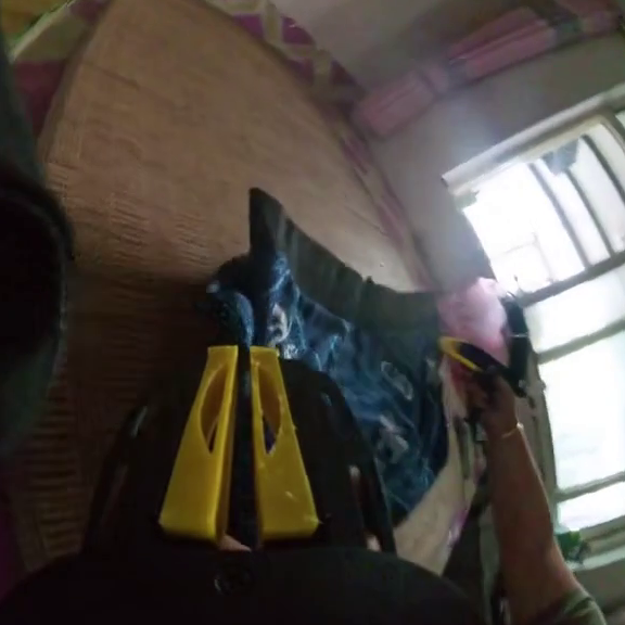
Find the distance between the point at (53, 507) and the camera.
Approximately 0.4 feet.

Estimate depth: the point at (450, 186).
Approximately 6.2 feet.

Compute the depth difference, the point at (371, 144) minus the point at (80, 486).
Approximately 6.3 feet.

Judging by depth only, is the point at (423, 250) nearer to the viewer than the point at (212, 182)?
No.

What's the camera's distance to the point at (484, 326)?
Approximately 4.3 feet.

